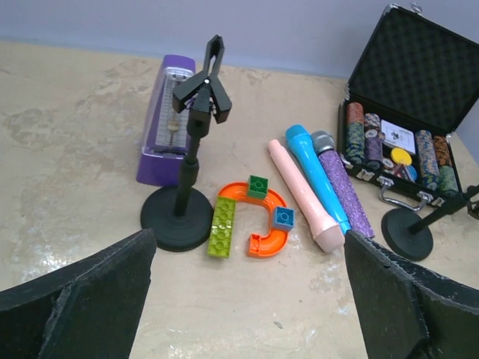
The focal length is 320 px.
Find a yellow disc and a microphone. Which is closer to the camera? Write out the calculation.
Yellow disc: at (401, 157), depth: about 72.3 cm
Microphone: at (324, 227), depth: about 52.2 cm
Depths: 52.2 < 72.3
Closer to the camera: microphone
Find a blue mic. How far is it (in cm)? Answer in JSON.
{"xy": [298, 136], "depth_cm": 62.3}
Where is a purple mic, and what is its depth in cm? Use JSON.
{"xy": [322, 138], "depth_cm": 63.9}
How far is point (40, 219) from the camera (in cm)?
43.3
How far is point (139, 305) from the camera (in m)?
0.126
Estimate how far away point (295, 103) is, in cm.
74.6
